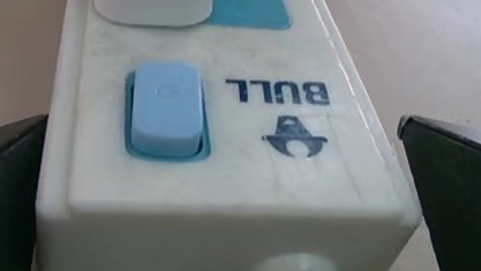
I'd like to know the width of the blue switch. [mm]
11
